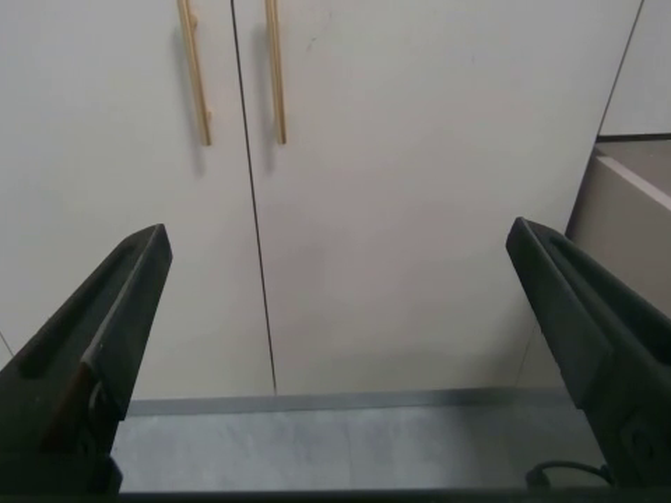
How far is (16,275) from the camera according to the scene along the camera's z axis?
57.6 cm

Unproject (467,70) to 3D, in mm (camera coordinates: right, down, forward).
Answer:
(135, -186, 481)

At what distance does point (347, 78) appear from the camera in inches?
18.64

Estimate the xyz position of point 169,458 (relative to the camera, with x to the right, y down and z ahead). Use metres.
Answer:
(-0.284, 0.355, 0.757)

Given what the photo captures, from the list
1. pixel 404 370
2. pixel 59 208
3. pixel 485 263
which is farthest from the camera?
pixel 404 370

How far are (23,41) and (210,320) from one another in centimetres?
39.4

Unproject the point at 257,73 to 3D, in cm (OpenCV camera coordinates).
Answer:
(-7.9, -18.1, 46.2)

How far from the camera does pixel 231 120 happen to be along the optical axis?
488mm

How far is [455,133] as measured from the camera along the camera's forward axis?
0.517 m

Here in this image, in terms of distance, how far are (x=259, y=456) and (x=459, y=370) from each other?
36.5 cm

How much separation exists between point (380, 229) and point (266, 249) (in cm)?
14.7

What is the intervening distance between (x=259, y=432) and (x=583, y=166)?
646mm

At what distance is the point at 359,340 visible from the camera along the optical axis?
686 mm

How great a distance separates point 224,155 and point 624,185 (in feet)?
1.469

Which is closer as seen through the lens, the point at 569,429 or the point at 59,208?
the point at 59,208

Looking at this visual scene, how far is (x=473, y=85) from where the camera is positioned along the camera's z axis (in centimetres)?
48.9

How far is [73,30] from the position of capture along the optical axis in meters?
0.425

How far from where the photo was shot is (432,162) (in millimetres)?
536

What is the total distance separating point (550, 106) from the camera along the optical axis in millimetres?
510

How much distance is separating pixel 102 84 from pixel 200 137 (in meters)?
0.113

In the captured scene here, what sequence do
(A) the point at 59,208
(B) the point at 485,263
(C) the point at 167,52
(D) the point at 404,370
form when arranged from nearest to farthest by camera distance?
(C) the point at 167,52, (A) the point at 59,208, (B) the point at 485,263, (D) the point at 404,370

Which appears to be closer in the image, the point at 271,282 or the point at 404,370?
the point at 271,282

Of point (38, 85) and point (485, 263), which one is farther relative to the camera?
point (485, 263)
